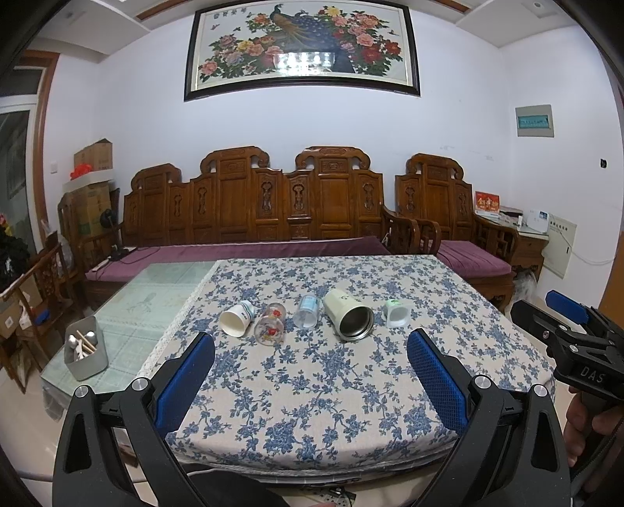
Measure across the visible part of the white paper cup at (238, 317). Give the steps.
Real span ≈ 6.5 cm
Opposite edges: (225, 310), (249, 324)
Span in pixels = √((249 - 225)² + (324 - 310)²) = 28 px
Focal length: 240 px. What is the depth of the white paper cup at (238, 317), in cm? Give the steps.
Depth = focal length · real span / span in pixels = 240 · 6.5 / 28 = 55.7 cm
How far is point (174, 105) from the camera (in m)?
1.364
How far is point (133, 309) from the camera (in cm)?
63.1
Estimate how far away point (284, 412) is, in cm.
35.7
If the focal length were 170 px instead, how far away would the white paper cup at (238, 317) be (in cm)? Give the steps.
Depth = focal length · real span / span in pixels = 170 · 6.5 / 28 = 39.5 cm
